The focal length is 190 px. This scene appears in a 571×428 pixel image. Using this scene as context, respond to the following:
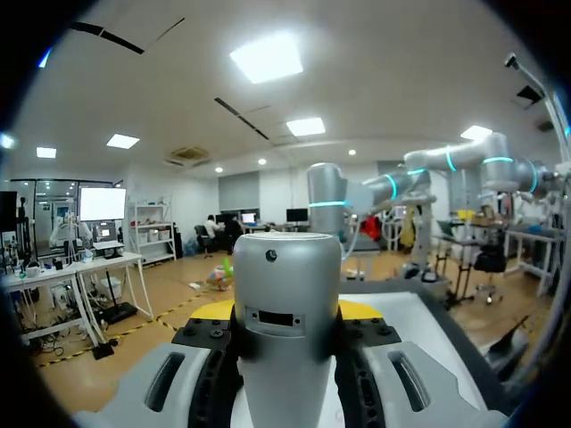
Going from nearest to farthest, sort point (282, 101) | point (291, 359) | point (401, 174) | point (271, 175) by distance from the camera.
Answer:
point (291, 359) → point (401, 174) → point (282, 101) → point (271, 175)

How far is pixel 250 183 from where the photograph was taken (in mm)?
5387

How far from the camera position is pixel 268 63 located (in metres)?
1.376

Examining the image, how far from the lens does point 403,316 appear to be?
43.4 centimetres

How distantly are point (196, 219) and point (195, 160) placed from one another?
1.795m

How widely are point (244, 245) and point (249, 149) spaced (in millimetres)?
4379

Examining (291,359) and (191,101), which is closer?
(291,359)

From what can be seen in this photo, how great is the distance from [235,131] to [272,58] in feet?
6.384

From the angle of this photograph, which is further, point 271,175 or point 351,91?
point 271,175

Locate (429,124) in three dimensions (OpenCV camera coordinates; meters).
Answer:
(2.606, -1.804, 2.470)

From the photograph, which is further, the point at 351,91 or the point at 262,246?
the point at 351,91

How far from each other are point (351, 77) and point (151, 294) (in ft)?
12.968

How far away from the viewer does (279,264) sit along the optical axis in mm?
69

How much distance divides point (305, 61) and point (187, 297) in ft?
10.641

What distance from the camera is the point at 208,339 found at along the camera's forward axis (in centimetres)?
6.2

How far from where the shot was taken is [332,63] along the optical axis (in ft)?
4.850

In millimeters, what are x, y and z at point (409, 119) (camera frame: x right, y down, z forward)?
(2080, -1782, 2470)

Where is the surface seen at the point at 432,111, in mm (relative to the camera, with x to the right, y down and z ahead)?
(2310, -1787, 2021)

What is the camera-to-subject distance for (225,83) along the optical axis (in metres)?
1.698

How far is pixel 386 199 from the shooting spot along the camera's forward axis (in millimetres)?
629

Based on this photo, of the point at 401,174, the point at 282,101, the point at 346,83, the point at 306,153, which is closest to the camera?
the point at 401,174

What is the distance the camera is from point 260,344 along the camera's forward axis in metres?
0.069

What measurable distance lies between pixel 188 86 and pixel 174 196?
369.2 cm
